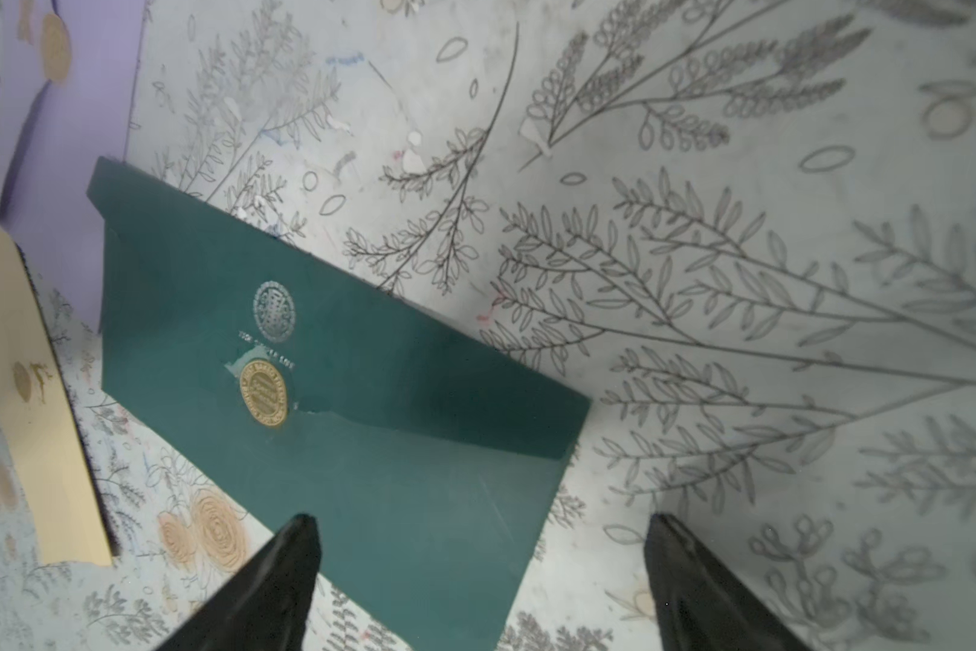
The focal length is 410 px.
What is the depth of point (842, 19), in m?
0.07
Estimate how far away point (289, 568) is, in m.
0.08
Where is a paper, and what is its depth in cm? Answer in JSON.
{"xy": [2, 303], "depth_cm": 24.9}
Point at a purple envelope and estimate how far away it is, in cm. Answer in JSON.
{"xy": [62, 125], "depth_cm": 18.8}
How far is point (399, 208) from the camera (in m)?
0.12
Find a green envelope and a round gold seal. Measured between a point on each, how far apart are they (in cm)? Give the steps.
Green envelope: pixel (421, 445), depth ≈ 12.6 cm
Round gold seal: pixel (264, 387), depth ≈ 15.3 cm
Difference in the image plane ≈ 6.4 cm
Depth difference = 15.3 - 12.6 = 2.7 cm
Total distance = √(difference in the image plane² + depth difference²) = √(6.4² + 2.7²) = 6.9 cm
